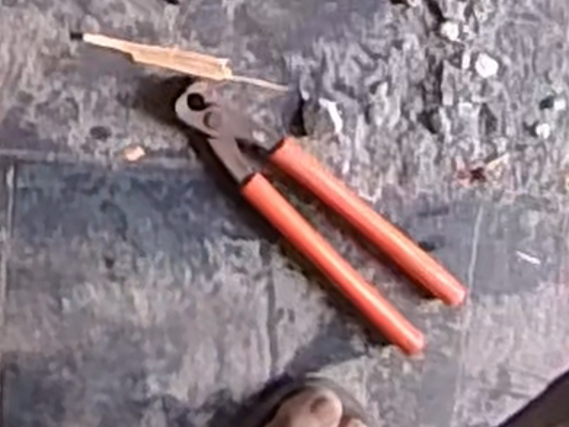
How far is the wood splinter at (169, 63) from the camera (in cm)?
64.9
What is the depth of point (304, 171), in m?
0.641
